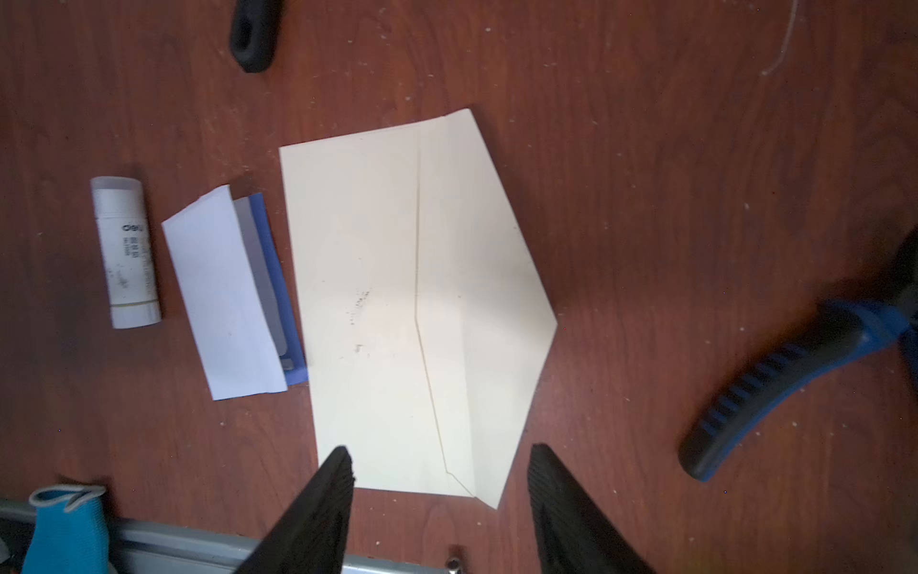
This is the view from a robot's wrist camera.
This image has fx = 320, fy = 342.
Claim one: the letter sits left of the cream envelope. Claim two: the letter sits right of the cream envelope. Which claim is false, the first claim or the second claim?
the second claim

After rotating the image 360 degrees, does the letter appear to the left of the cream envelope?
yes

